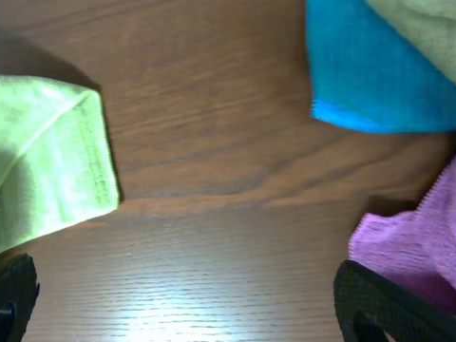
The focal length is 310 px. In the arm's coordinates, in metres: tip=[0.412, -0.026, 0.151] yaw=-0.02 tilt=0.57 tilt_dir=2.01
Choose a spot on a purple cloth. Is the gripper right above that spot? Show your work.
Purple cloth: pixel (424, 247)
Spot straight below the gripper: (238, 229)
Error right in the image ~ 0.122 m
Error up in the image ~ -0.006 m
Image right, in the arm's axes = (cos(yaw), sin(yaw)) = (cos(-0.02), sin(-0.02)) = (1.000, -0.020)
Image up, in the arm's axes = (-sin(yaw), cos(yaw)) = (0.020, 1.000)
Move = error right * image right + error up * image up = 0.122 * (1.000, -0.020) + (-0.006) * (0.020, 1.000) = (0.122, -0.008) m
Goal = tip + move = (0.412, -0.026) + (0.122, -0.008) = (0.534, -0.034) m
Length of the move = sqrt(0.122**2 + (-0.008)**2) = 0.122 m
Lined up (within 0.02 m)? 0.122 >= 0.02, so no
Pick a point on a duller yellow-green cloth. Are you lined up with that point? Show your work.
Duller yellow-green cloth: pixel (445, 25)
Spot straight below the gripper: (238, 229)
Error right in the image ~ 0.136 m
Error up in the image ~ 0.140 m
Image right, in the arm's axes = (cos(yaw), sin(yaw)) = (cos(-0.02), sin(-0.02)) = (1.000, -0.020)
Image up, in the arm's axes = (-sin(yaw), cos(yaw)) = (0.020, 1.000)
Move = error right * image right + error up * image up = 0.136 * (1.000, -0.020) + 0.140 * (0.020, 1.000) = (0.139, 0.137) m
Goal = tip + move = (0.412, -0.026) + (0.139, 0.137) = (0.551, 0.111) m
Length of the move = sqrt(0.139**2 + 0.137**2) = 0.195 m
Lined up (within 0.02 m)? 0.195 >= 0.02, so no
